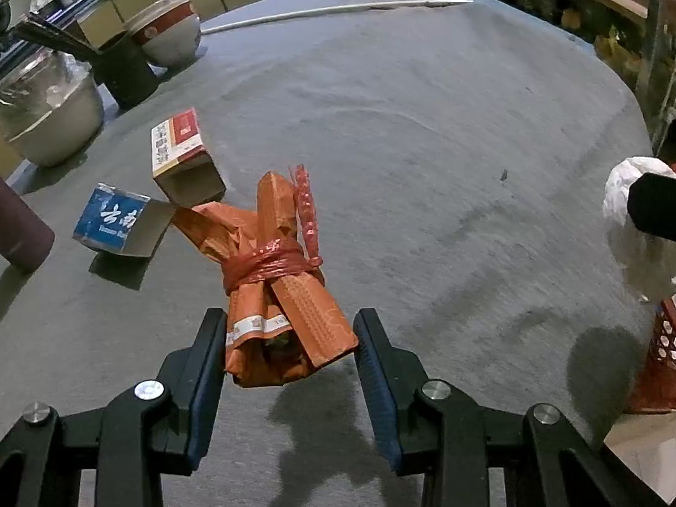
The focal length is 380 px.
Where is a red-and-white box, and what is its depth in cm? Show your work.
Position in the image: (183, 156)
Edges: (152, 176), (208, 152)
Apparent span = sqrt((208 - 152)^2 + (176 - 152)^2) = 61 px
True span: about 4.9 cm
Depth = focal length * true span / apparent span = 380 * 4.9 / 61 = 30.5 cm
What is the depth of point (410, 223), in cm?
23.9
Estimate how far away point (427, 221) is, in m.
0.235
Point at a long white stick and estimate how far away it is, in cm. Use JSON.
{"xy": [338, 10], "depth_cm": 51.4}
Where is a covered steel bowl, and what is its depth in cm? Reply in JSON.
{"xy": [53, 106], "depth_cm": 43.0}
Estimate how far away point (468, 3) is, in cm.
41.0
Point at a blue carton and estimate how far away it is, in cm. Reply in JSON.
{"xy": [115, 218], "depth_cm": 28.3}
